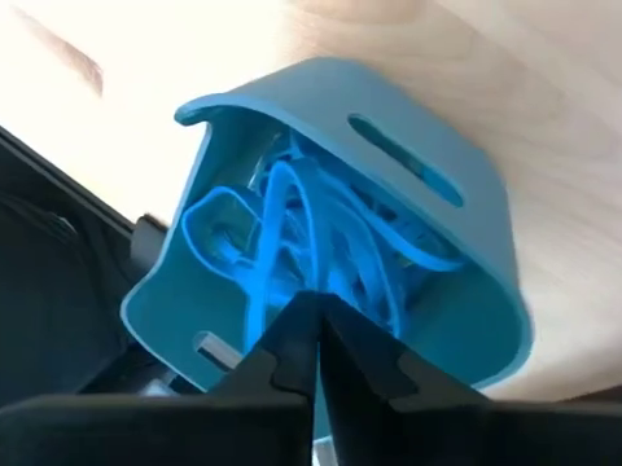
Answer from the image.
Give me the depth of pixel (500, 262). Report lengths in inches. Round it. Approx. 4 in.
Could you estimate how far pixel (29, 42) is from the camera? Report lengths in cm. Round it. Approx. 18 cm.
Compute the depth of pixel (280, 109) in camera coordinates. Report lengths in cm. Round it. Approx. 9 cm.
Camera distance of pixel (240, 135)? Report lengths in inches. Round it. Approx. 5 in.
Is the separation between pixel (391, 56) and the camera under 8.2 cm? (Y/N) N.
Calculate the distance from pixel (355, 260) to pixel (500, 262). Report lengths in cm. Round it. Approx. 5 cm.
